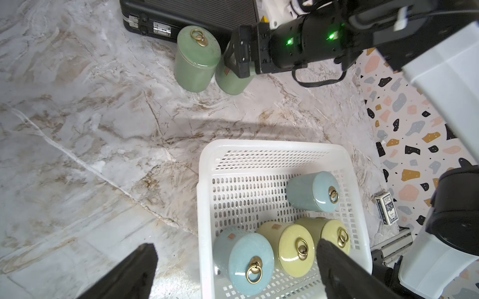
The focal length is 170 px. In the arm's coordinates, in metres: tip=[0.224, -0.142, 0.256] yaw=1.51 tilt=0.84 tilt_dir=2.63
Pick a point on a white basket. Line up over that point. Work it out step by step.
White basket: pixel (205, 207)
Going straight down, the gripper lands at: (179, 219)
Error right in the picture ≈ 0.019 m
Error up in the picture ≈ 0.020 m
Picture right, in the arm's axes = (cos(yaw), sin(yaw)) = (cos(1.51), sin(1.51)) = (0.061, 0.998)
Picture up, in the arm's axes = (-sin(yaw), cos(yaw)) = (-0.998, 0.061)
Move = error right * picture right + error up * picture up = 0.019 * (0.061, 0.998) + 0.020 * (-0.998, 0.061) = (-0.019, 0.020) m
Goal = tip + move = (0.224, -0.142) + (-0.019, 0.020) = (0.205, -0.122) m
Distance to move = sqrt((-0.019)^2 + 0.020^2) = 0.028 m
Lined up before the move (within 0.02 m)? 0.028 >= 0.02, so no
